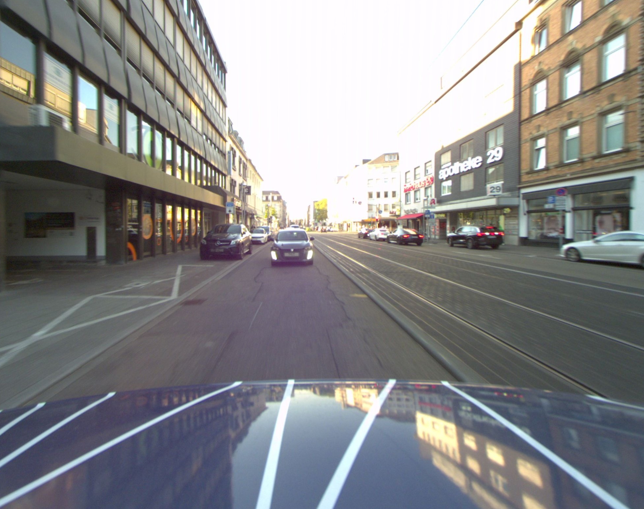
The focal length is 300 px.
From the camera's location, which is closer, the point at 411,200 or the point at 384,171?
the point at 411,200

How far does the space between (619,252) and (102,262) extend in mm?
19817

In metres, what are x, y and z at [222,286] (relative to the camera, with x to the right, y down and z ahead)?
(-2.98, 0.91, 8.62)

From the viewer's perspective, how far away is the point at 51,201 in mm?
10498

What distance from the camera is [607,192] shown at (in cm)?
1723

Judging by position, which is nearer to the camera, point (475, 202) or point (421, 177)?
point (475, 202)

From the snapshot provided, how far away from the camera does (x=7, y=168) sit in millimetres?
5664

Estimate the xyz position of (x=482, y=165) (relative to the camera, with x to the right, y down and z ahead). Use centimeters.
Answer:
(1359, -780, 2694)

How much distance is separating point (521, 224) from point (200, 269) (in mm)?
22574

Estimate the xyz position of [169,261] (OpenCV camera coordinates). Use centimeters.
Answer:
(-732, 32, 1356)

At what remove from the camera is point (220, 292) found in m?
7.82

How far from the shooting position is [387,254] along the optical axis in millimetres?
16890

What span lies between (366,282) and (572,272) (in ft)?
28.0

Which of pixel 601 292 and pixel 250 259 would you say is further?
pixel 250 259

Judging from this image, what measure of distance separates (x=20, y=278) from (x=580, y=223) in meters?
27.2

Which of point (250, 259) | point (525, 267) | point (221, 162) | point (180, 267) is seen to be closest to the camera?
point (180, 267)

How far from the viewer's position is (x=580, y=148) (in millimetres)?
18367

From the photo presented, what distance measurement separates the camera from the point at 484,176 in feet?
88.4

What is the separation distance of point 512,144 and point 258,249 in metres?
20.4

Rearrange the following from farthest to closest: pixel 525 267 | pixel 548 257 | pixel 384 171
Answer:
1. pixel 384 171
2. pixel 548 257
3. pixel 525 267

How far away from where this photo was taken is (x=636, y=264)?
12.1 meters

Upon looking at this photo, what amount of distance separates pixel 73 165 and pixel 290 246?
7750 mm

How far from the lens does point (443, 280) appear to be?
9143 millimetres
